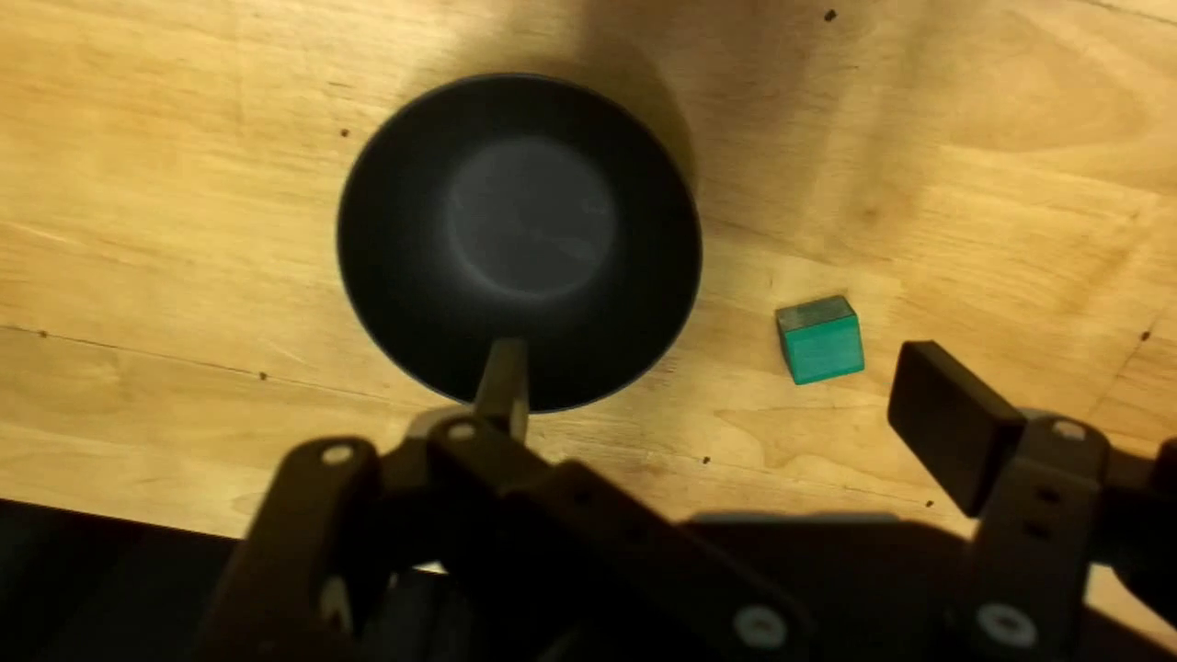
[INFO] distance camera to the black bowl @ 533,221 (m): 0.38
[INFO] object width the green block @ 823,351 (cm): 5
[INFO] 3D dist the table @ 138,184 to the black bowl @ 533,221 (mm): 224
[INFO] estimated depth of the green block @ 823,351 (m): 0.40
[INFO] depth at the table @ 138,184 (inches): 15
